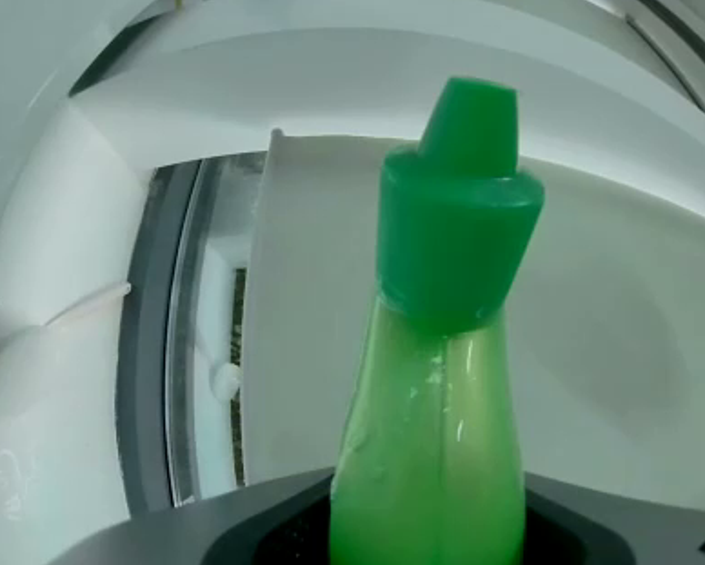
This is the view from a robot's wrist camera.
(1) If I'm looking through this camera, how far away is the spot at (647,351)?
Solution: 0.158 m
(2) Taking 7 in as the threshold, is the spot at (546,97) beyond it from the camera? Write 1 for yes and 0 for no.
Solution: 1
